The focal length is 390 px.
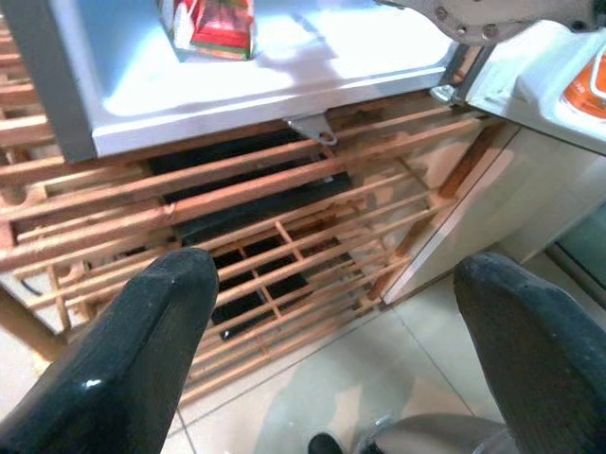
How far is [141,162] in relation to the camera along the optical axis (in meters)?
0.308

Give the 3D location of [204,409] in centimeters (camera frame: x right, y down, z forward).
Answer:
(-20.2, 35.4, 75.5)

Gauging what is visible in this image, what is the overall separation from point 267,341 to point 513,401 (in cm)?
79.2

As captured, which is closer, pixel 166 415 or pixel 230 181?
pixel 166 415

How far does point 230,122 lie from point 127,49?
0.094 metres

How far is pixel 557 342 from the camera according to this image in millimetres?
65

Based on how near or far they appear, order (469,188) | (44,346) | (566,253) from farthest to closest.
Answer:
(566,253) → (469,188) → (44,346)

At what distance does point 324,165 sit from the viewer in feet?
1.325

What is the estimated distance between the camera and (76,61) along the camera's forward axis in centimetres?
23.9

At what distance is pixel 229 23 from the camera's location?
314mm

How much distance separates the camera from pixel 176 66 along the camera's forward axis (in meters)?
0.305

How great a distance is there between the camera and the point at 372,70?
0.379 m

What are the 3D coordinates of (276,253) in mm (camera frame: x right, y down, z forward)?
(-38, 31, 479)

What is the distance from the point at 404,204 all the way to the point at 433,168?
72 mm

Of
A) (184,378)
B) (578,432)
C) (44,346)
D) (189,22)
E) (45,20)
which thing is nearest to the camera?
(578,432)

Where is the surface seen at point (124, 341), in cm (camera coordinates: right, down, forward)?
(-2.9, 1.8, 6.1)

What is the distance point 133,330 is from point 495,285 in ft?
0.234

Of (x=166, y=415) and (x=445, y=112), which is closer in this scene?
(x=166, y=415)

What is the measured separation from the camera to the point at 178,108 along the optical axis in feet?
0.975

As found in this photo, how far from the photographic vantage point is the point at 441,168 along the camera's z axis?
0.595m

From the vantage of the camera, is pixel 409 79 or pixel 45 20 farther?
pixel 409 79

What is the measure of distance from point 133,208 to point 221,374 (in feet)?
1.915

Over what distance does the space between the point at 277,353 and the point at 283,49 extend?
0.641 m
